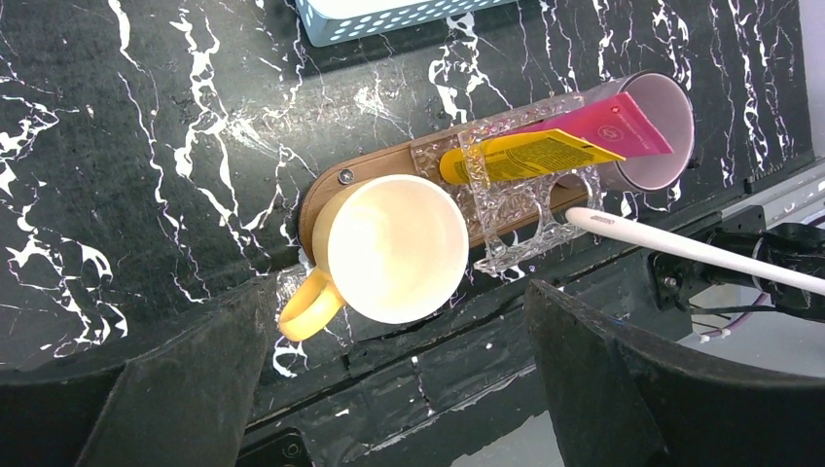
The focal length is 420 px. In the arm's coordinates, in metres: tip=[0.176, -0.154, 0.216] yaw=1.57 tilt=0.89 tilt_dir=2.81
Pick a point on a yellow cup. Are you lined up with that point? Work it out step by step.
Yellow cup: pixel (390, 238)
Going straight down, the gripper lands at: (347, 264)
Offset right in the image: about 0.026 m
Offset up in the image: about 0.013 m
Image right, in the arm's axes = (cos(yaw), sin(yaw)) = (cos(1.57), sin(1.57)) = (0.001, 1.000)
Image up, in the arm's axes = (-sin(yaw), cos(yaw)) = (-1.000, 0.001)
Move = offset right * image right + offset up * image up = 0.026 * (0.001, 1.000) + 0.013 * (-1.000, 0.001) = (-0.013, 0.026) m
Target = tip + move = (0.176, -0.154) + (-0.013, 0.026) = (0.163, -0.128) m
Length of the move = sqrt((-0.013)^2 + 0.026^2) = 0.029 m
Lined up (within 0.02 m)? 0.029 >= 0.02, so no
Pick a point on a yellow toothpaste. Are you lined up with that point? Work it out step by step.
Yellow toothpaste: pixel (525, 155)
Going straight down, the gripper lands at: (347, 264)
Offset right in the image: about 0.096 m
Offset up in the image: about 0.059 m
Image right, in the arm's axes = (cos(yaw), sin(yaw)) = (cos(1.57), sin(1.57)) = (0.001, 1.000)
Image up, in the arm's axes = (-sin(yaw), cos(yaw)) = (-1.000, 0.001)
Move = offset right * image right + offset up * image up = 0.096 * (0.001, 1.000) + 0.059 * (-1.000, 0.001) = (-0.059, 0.096) m
Target = tip + move = (0.176, -0.154) + (-0.059, 0.096) = (0.117, -0.058) m
Length of the move = sqrt((-0.059)^2 + 0.096^2) = 0.113 m
Lined up (within 0.02 m)? 0.113 >= 0.02, so no
